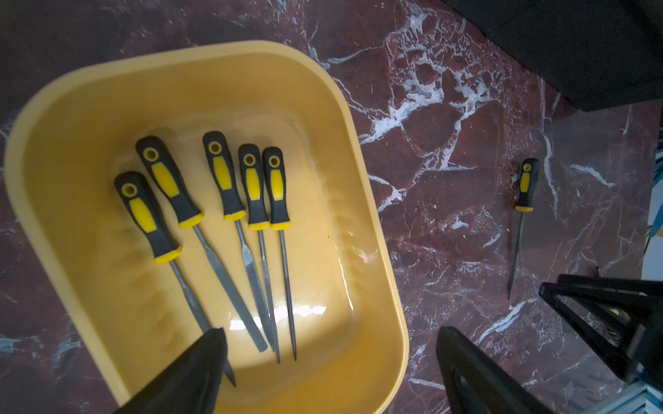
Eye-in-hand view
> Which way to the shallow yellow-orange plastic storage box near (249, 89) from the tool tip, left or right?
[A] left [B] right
A
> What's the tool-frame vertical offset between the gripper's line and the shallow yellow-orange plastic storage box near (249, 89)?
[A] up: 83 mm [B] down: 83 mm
A
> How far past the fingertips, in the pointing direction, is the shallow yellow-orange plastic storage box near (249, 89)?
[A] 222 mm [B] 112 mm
B
